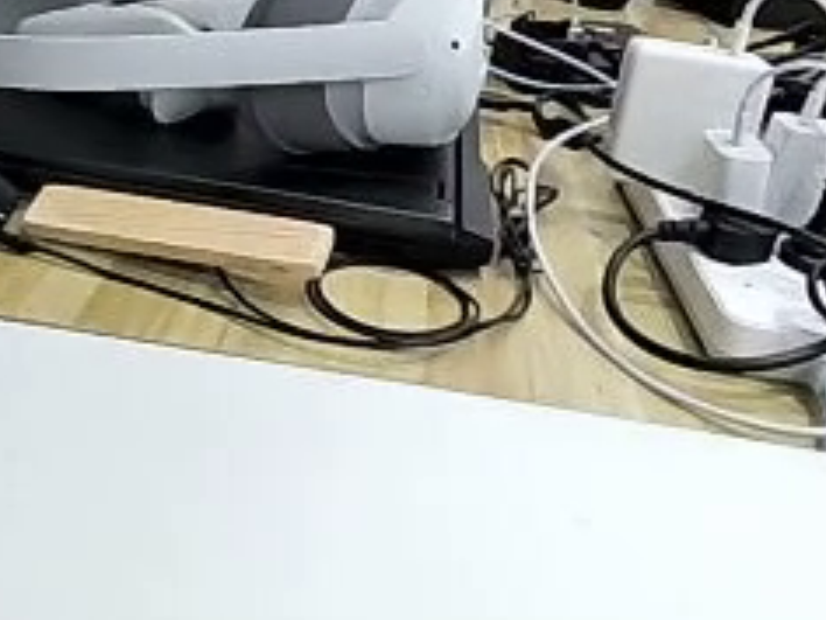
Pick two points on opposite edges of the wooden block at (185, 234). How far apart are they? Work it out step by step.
Actual size ~ 12.9 cm
Edges: (29, 208), (329, 259)
Apparent size = sqrt((329 - 29)**2 + (259 - 208)**2) = 304 px
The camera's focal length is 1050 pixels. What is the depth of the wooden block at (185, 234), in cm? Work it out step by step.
Distance from the camera = focal length * actual size / apparent size = 1050 * 12.9 / 304 = 44.6 cm
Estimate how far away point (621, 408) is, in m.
0.424
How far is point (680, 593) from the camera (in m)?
0.324
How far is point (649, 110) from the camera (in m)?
0.545
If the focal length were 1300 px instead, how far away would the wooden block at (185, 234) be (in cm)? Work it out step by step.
Distance from the camera = focal length * actual size / apparent size = 1300 * 12.9 / 304 = 55.2 cm
